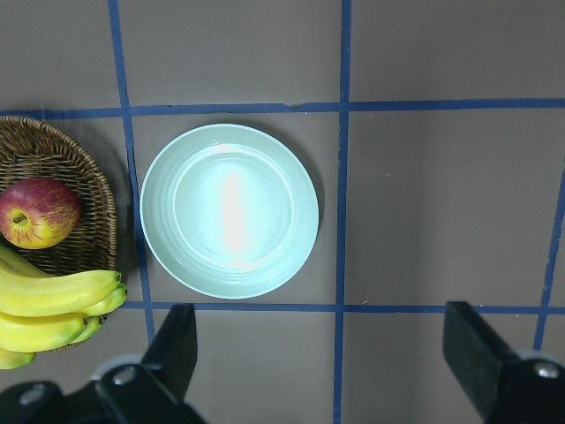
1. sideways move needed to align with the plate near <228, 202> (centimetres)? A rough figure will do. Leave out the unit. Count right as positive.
-9
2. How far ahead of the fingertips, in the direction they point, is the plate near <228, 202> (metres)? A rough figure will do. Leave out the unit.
0.31
